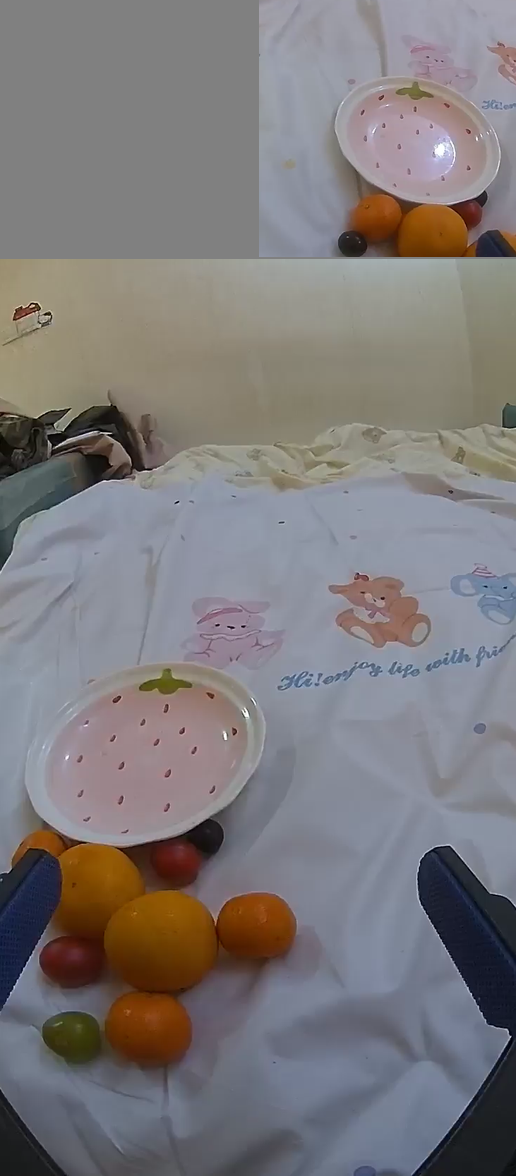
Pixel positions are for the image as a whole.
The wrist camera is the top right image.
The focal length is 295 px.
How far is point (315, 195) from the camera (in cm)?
27.5
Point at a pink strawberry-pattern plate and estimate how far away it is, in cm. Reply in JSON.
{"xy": [350, 113], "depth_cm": 34.4}
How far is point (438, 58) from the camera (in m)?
0.461
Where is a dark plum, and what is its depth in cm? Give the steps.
Position in the image: (352, 244)
Edges: (340, 235), (363, 254)
Size in pixels = sqrt((363 - 340)**2 + (254 - 235)**2) = 30 px
Real size ~ 2.6 cm
Distance = focal length * real size / size in pixels = 295 * 2.6 / 30 = 25.6 cm
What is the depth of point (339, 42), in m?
0.452
